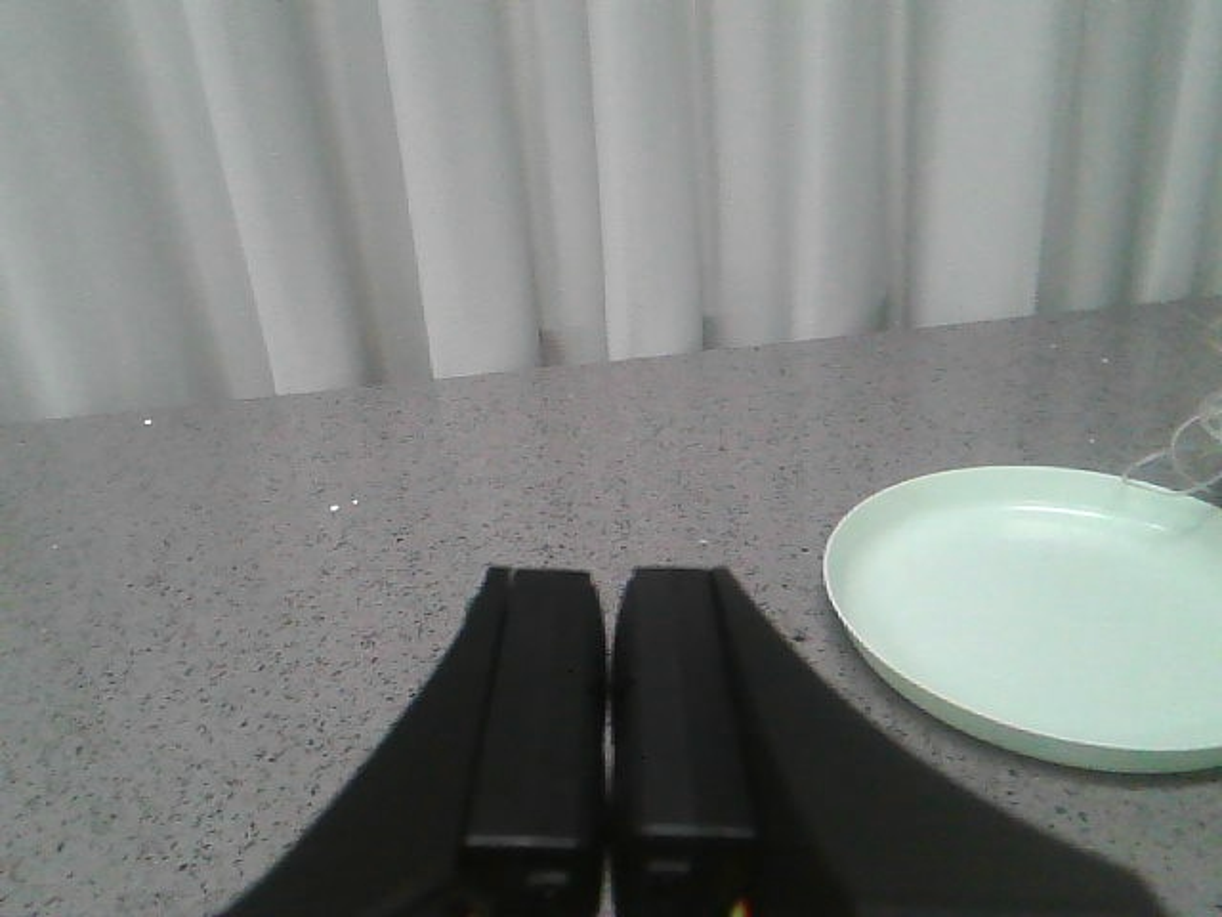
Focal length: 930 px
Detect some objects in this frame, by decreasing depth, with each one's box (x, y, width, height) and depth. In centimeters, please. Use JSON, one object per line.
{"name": "white curtain", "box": [0, 0, 1222, 418], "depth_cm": 66.6}
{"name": "light green plate", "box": [825, 466, 397, 306], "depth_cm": 37.7}

